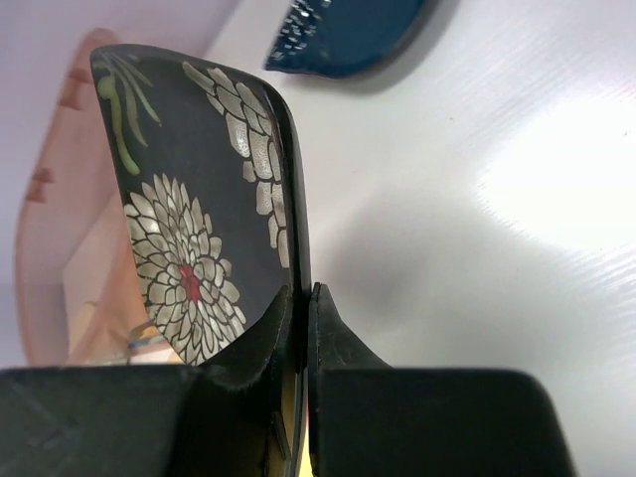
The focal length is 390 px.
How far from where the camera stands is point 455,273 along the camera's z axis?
0.29m

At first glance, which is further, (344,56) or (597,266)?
(344,56)

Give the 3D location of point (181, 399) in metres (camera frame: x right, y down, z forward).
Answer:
(-0.011, 0.013, 0.032)

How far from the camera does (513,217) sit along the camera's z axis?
270 mm

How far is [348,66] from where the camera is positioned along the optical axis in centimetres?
35.0

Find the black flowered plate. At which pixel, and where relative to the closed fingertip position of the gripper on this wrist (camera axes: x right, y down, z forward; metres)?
(189, 199), offset (-0.061, -0.040, 0.049)

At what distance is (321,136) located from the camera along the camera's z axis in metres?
0.40

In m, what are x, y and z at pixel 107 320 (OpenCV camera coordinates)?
(-0.202, 0.075, 0.372)

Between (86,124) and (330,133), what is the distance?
1.220 feet

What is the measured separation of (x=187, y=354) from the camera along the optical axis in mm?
241

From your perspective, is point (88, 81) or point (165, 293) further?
point (88, 81)

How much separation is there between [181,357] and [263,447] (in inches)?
8.01

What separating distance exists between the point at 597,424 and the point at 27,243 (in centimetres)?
72.7

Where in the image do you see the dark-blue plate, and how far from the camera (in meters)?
(348, 30), 0.352 meters

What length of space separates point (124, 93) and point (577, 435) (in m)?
0.32

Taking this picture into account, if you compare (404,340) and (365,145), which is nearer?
(404,340)

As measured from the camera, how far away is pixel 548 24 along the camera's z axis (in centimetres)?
26.4

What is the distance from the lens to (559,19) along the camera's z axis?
259mm

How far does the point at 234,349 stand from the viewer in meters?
0.09
